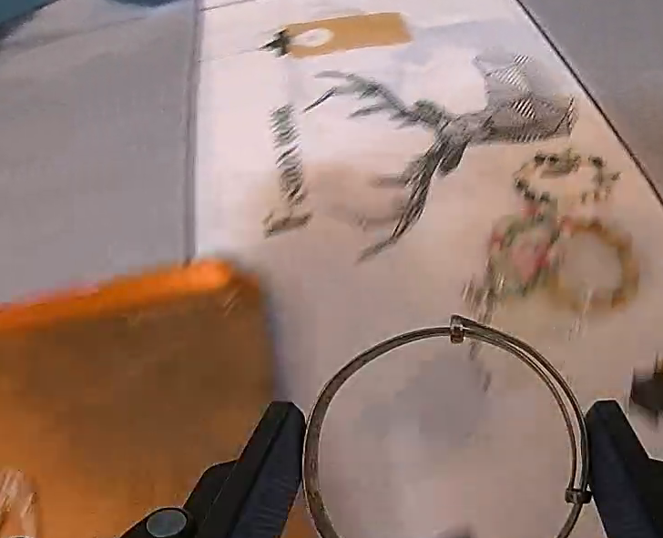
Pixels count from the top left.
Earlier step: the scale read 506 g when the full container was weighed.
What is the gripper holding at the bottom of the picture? It is holding a thin metal bangle.
Of point (481, 80) and the orange tray @ (85, 403), which one is farther from the camera? point (481, 80)
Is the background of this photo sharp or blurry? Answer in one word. Blurry
In this image, is point (151, 504) over 50 centimeters away from the camera? Yes or no? No
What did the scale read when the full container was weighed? 506 g
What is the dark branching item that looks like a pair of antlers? An antler-shaped ornament
